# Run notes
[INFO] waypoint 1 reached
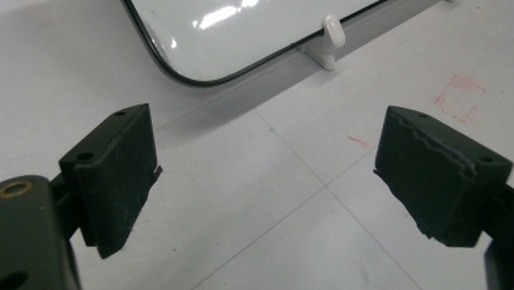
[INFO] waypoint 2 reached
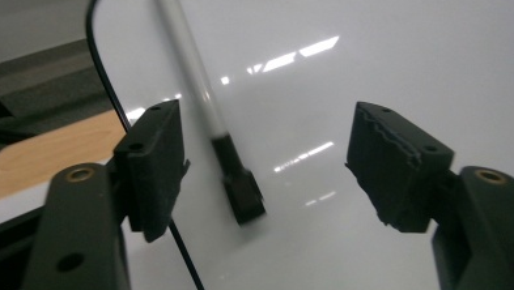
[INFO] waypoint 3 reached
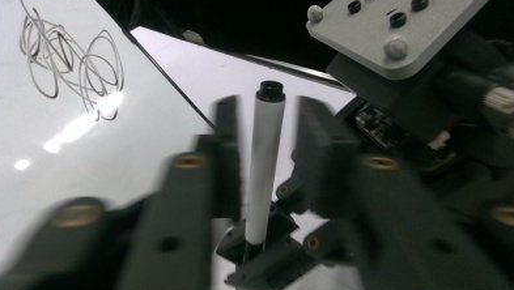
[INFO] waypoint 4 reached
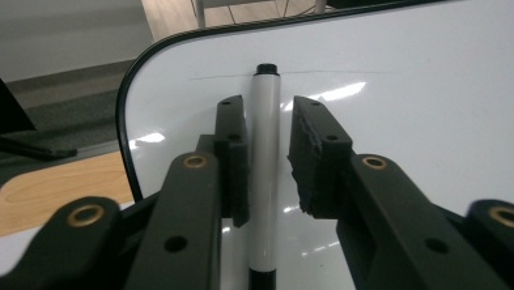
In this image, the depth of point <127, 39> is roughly 57 inches.
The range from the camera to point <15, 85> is 56 inches.
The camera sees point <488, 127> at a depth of 6 inches.
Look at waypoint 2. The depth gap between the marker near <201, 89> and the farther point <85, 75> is 50 inches.
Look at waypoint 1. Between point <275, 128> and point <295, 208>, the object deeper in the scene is point <275, 128>.
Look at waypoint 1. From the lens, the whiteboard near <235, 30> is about 7 inches away.
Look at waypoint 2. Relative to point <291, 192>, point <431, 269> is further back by 1 inch.
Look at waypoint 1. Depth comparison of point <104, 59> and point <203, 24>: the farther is point <104, 59>.
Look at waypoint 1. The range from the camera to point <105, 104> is 7 inches.
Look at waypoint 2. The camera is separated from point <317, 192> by 7 inches.
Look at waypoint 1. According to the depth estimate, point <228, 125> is 7 inches from the camera.
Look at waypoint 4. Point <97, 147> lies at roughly 48 inches from the camera.
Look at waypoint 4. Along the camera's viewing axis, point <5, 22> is 46 inches out.
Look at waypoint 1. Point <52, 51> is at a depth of 8 inches.
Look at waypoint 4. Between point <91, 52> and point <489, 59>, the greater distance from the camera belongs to point <91, 52>.
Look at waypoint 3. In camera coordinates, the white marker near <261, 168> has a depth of 4 inches.
